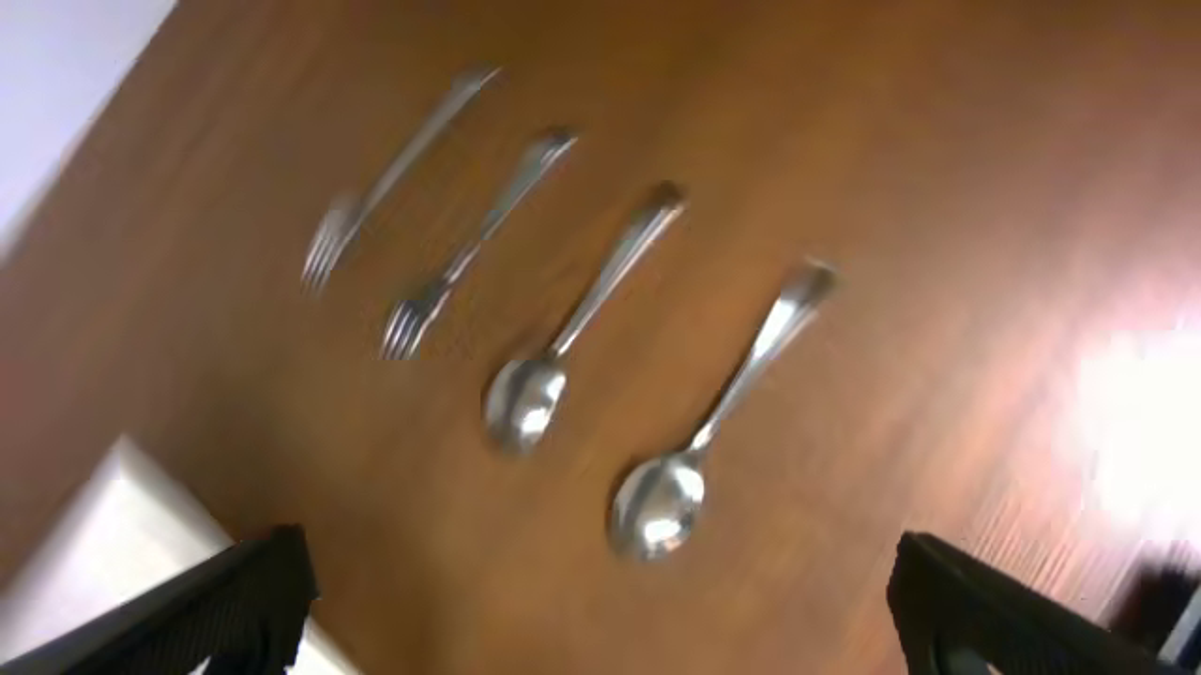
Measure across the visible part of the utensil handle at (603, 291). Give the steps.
Actual size ≈ 12.1 cm
Endpoints: (558, 356), (677, 187)
Apparent size = √((677 − 558)² + (356 − 187)²) = 207 px
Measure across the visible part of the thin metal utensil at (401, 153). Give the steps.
Actual size ≈ 17.6 cm
Endpoints: (302, 275), (468, 72)
Apparent size = √((468 − 302)² + (275 − 72)²) = 262 px
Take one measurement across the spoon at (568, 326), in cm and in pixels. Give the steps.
Actual size ≈ 15.7 cm
Endpoints: (498, 439), (639, 212)
Apparent size = √((639 − 498)² + (439 − 212)²) = 267 px
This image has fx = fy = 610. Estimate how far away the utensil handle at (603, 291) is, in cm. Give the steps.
Depth = focal length × actual size / apparent size = 610 × 12.1 / 207 = 35.7 cm
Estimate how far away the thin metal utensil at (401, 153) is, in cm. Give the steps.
Depth = focal length × actual size / apparent size = 610 × 17.6 / 262 = 41.0 cm
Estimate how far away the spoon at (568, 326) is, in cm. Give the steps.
Depth = focal length × actual size / apparent size = 610 × 15.7 / 267 = 35.9 cm
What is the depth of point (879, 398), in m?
0.311
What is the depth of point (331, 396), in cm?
38.2
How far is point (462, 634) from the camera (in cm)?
33.4
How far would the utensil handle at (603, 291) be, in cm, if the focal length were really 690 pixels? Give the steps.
Depth = focal length × actual size / apparent size = 690 × 12.1 / 207 = 40.3 cm
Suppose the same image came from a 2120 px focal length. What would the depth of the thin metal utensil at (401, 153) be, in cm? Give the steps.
Depth = focal length × actual size / apparent size = 2120 × 17.6 / 262 = 142.4 cm
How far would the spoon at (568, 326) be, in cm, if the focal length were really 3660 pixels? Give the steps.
Depth = focal length × actual size / apparent size = 3660 × 15.7 / 267 = 215.2 cm
